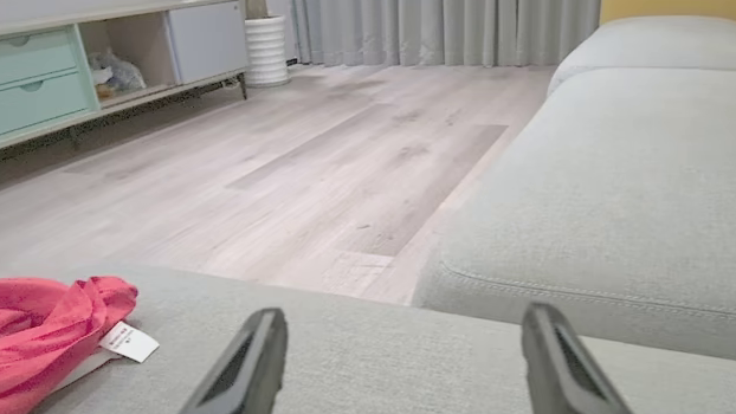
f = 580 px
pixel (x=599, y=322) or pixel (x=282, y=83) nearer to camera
Pixel (x=599, y=322).

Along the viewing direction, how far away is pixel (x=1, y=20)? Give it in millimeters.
2430 mm.

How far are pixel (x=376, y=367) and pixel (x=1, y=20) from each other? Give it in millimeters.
2638 mm.

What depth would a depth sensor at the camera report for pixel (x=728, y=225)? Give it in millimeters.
576 mm.

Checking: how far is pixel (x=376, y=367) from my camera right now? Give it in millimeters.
380 mm.

